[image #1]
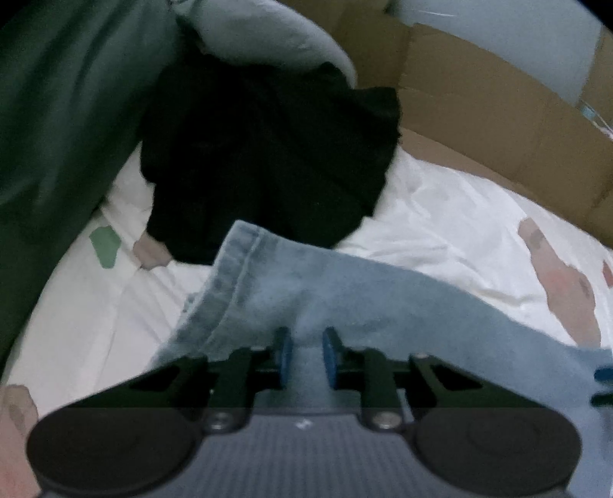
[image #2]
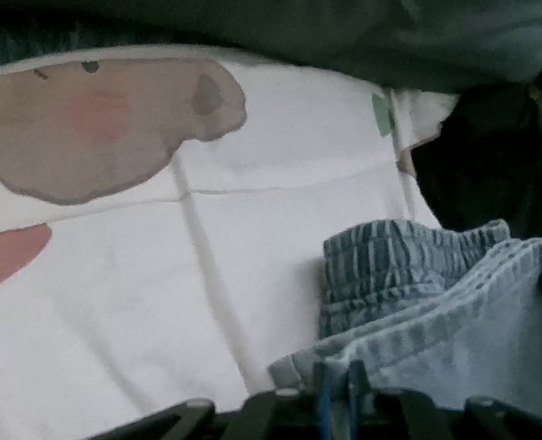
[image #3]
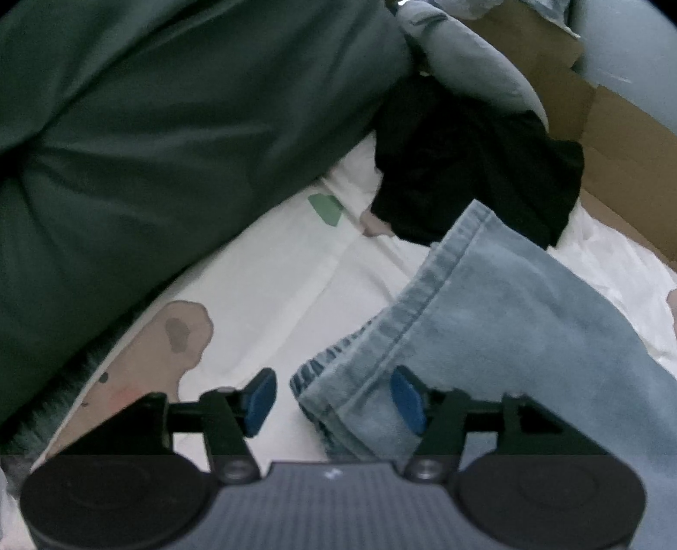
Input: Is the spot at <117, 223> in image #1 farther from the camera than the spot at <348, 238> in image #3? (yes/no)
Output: No.
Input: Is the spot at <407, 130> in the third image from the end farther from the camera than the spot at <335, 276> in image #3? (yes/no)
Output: Yes.
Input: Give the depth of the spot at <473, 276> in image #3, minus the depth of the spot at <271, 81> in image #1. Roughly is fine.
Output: -4 centimeters.
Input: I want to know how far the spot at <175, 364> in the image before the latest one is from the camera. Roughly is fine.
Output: 18 centimeters.
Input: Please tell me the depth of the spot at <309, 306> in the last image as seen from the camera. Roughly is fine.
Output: 26 centimeters.
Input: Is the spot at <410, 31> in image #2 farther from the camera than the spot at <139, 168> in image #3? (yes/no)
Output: Yes.
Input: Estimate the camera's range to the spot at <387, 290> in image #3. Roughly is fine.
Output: 27 centimeters.
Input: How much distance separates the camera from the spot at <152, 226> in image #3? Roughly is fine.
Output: 23 centimeters.
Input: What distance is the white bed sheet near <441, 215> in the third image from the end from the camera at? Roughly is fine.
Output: 31 centimeters.
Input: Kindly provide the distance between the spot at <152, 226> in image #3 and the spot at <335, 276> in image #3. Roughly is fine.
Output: 17 centimeters.
